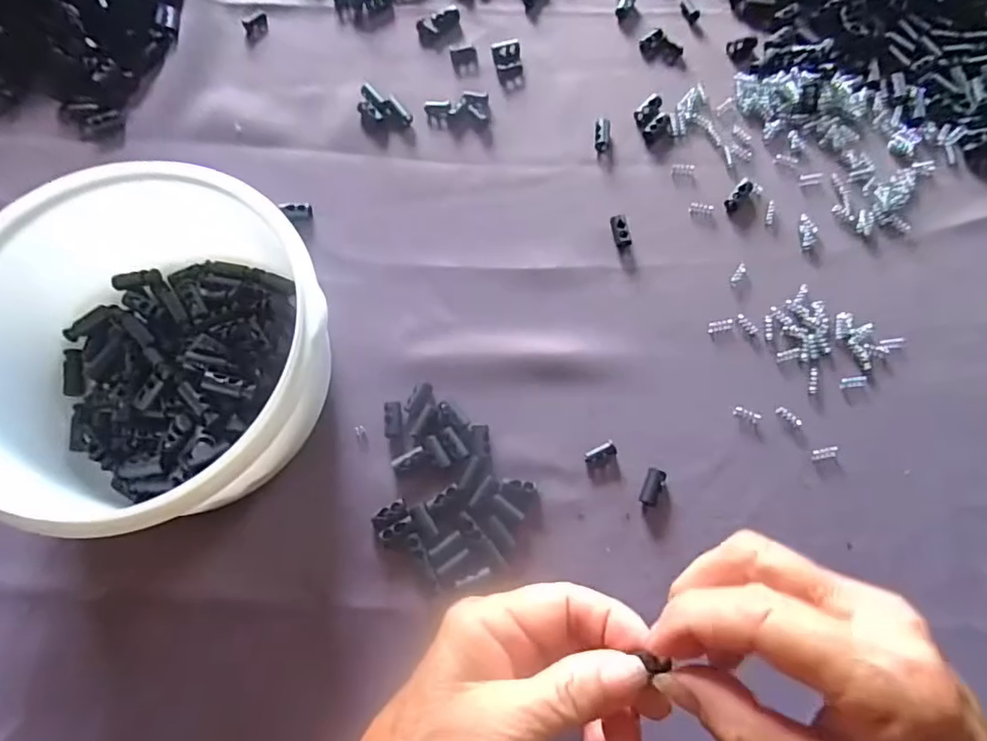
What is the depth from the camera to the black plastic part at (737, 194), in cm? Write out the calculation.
Edges: (753, 182), (726, 212)
Physical size across the line of sight ≈ 2.4 cm
Size in the image = √((753 - 726)² + (212 - 182)²) = 40 px
Focal length ≈ 570 px
Depth = focal length · physical size / size in the image = 570 · 2.4 / 40 = 34.2 cm
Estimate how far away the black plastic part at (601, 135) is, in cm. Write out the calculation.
Edges: (602, 117), (602, 153)
Physical size across the line of sight ≈ 2.2 cm
Size in the image = 153 - 117 = 36 px
Depth = focal length · physical size / size in the image = 570 · 2.2 / 36 = 34.8 cm
